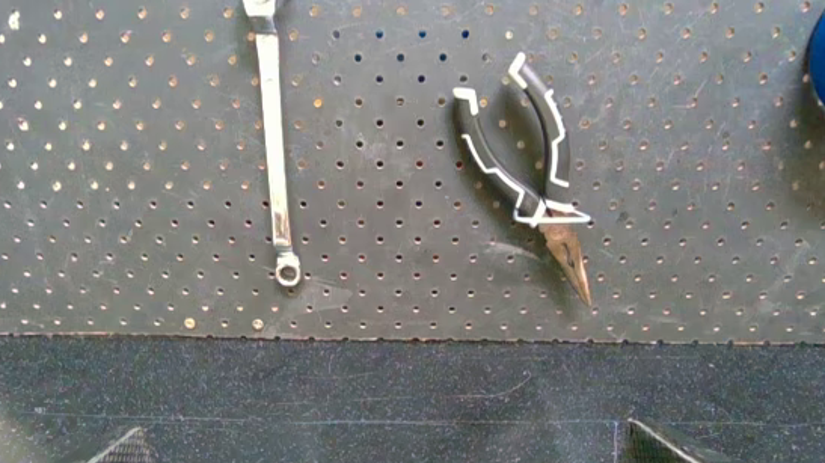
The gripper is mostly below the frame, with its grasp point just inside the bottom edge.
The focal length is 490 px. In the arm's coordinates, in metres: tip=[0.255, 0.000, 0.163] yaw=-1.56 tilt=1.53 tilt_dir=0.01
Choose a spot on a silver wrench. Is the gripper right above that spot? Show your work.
Silver wrench: pixel (273, 144)
Where the gripper would land: below the image
Gap right in the image ≈ -0.081 m
Gap up in the image ≈ 0.243 m
Image right, in the arm's axes = (cos(yaw), sin(yaw)) = (cos(-1.56), sin(-1.56)) = (0.011, -1.000)
Image up, in the arm's axes = (-sin(yaw), cos(yaw)) = (1.000, 0.011)
Move = gap right * image right + gap up * image up = -0.081 * (0.011, -1.000) + 0.243 * (1.000, 0.011) = (0.242, 0.084) m
Goal = tip + move = (0.255, 0.000) + (0.242, 0.084) = (0.497, 0.084) m
Length of the move = sqrt(0.242^2 + 0.084^2) = 0.256 m
Lined up (within 0.02 m)? 0.256 >= 0.02, so no
